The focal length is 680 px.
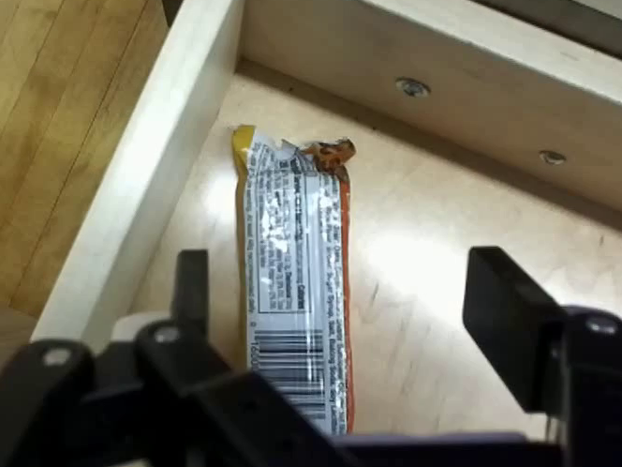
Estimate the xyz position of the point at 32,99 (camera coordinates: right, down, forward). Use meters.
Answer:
(-0.406, -0.195, 0.949)

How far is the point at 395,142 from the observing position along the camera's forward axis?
28.6 centimetres

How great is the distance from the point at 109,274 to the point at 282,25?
0.106 meters

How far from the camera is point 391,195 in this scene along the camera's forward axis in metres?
0.285

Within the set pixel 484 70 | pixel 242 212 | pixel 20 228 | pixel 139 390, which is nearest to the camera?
pixel 139 390

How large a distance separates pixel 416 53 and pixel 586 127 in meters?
0.057

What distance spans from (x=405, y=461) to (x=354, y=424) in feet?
0.615

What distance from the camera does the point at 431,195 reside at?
0.286 meters

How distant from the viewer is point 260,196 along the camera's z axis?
0.252 m

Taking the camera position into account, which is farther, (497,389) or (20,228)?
(20,228)

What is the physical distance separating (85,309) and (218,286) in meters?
0.098

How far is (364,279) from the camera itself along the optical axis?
0.280 metres

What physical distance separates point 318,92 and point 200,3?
101 millimetres

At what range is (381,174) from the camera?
0.285 meters

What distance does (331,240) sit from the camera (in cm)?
25.3

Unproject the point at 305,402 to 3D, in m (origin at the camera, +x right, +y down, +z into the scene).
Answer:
(-0.002, 0.060, 0.248)

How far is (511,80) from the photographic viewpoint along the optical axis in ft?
0.691

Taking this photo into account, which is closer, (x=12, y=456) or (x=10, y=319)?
(x=12, y=456)

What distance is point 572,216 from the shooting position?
293 millimetres

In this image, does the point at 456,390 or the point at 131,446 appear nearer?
the point at 131,446

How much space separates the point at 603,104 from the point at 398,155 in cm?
9.3

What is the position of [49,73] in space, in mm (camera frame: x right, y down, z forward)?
(-383, -235, 955)

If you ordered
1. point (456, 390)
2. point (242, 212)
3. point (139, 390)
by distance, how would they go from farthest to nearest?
1. point (456, 390)
2. point (242, 212)
3. point (139, 390)
